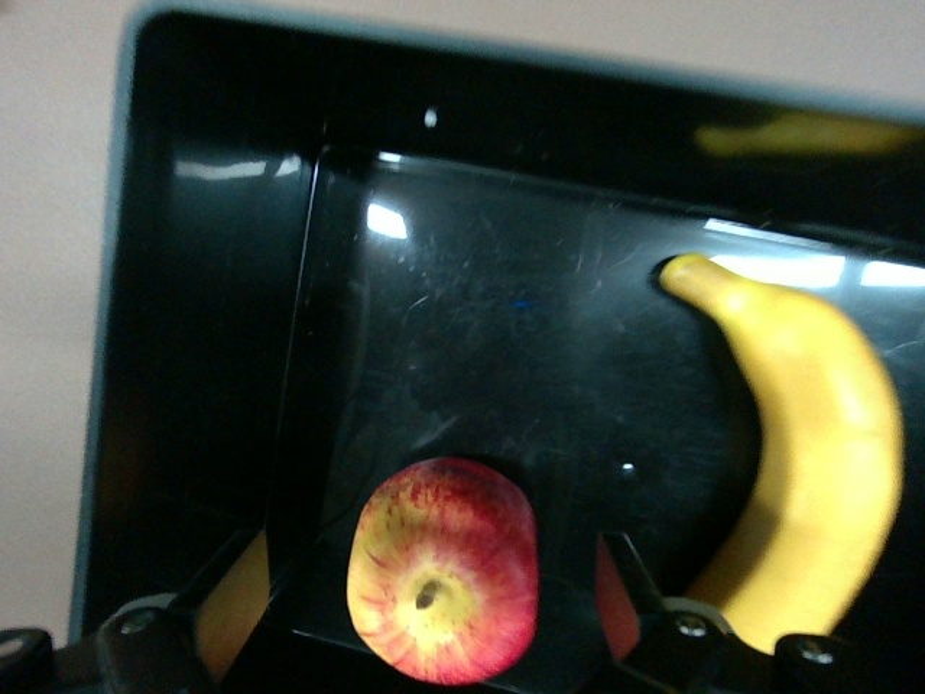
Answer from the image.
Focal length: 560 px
Prompt: If the gripper moved right, as seen from its wrist camera, would that carry it toward the banana seen at (795,563)?
Response: yes

Prompt: A list of the two items meant to run from left to right was accidentally written right to left. Which item heads that mistaken list, the banana seen at (795,563) or the apple seen at (444,567)?
Response: the banana

